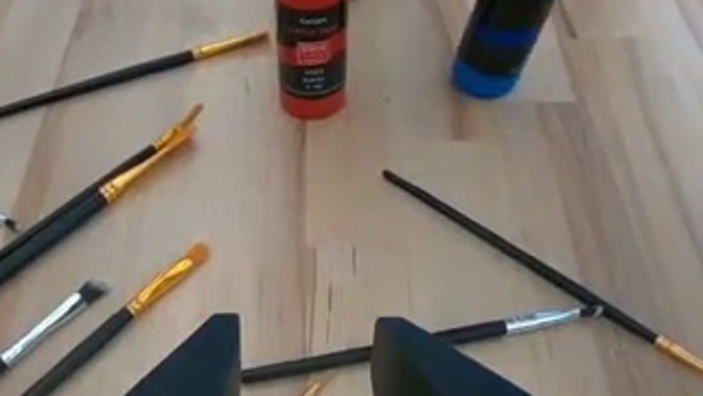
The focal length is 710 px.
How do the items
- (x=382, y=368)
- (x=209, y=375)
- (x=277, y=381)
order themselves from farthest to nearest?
(x=277, y=381), (x=382, y=368), (x=209, y=375)

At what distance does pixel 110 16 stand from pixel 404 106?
0.189 meters

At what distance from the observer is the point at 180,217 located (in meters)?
0.318

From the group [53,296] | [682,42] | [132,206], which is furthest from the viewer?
[682,42]

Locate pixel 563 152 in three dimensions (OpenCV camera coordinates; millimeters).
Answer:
(97, -20, 352)

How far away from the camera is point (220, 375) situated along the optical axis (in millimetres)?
80

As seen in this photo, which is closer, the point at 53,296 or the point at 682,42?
the point at 53,296

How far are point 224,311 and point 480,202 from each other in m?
0.125

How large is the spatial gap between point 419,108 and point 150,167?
0.451 ft

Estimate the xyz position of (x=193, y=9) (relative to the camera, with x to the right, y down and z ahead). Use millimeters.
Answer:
(-95, -112, 427)

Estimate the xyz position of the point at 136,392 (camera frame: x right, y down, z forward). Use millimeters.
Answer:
(-23, 21, 74)

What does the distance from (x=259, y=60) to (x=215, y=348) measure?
324 millimetres

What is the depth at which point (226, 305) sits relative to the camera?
28.7cm

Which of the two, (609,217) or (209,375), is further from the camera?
(609,217)

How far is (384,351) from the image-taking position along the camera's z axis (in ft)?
0.326

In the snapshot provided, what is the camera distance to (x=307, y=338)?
27.8 cm

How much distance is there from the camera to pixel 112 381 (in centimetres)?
26.1

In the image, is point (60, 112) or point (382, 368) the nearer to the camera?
point (382, 368)

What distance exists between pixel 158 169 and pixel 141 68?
0.075 m

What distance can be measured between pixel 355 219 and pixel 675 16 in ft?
0.751

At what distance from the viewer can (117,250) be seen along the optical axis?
0.304m

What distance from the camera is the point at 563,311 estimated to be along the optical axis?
288 mm

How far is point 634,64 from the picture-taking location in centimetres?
39.7
